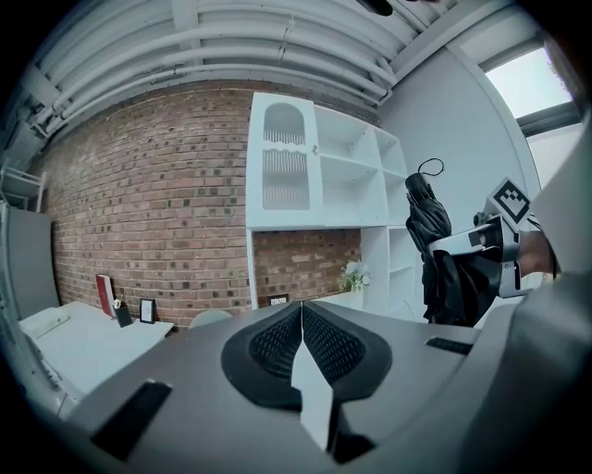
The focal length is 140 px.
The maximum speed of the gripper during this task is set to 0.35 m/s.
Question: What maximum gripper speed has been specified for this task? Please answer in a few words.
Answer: 0.35 m/s

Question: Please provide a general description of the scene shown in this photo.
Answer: The photo shows a room with a brick wall, a white ceiling with exposed pipes, and a tall white shelving unit. A white desk with a few small items stands on the left, while a folded black umbrella is held up on the right. Dark gripper fingers are visible in the foreground.

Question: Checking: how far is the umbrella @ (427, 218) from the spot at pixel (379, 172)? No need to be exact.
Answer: about 0.67 m

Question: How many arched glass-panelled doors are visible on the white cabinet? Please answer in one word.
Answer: One

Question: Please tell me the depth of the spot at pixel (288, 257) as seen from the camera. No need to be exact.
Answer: about 0.83 m

